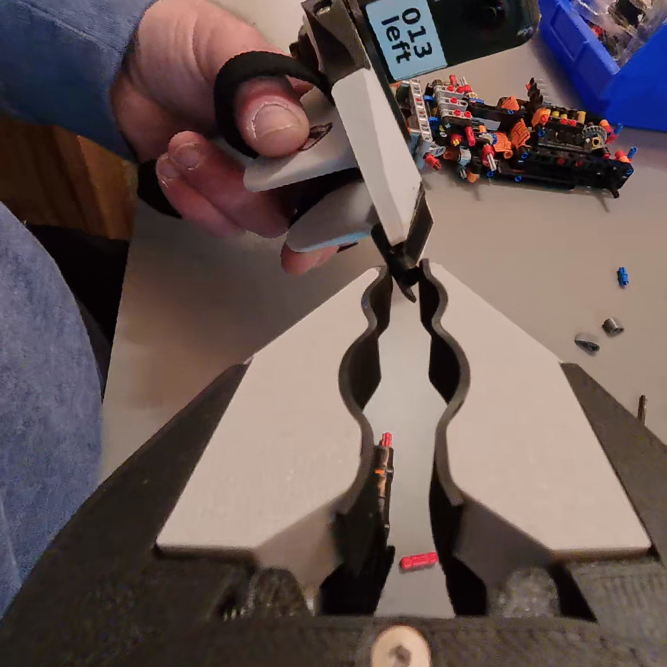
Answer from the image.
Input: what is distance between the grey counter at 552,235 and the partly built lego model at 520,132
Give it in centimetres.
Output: About 8.7 centimeters.
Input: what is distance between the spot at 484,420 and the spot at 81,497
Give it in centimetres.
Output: About 18.1 centimeters.
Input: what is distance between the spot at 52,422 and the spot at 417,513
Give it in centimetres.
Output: About 15.0 centimeters.
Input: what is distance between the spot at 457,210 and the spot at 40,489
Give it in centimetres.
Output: About 28.4 centimeters.
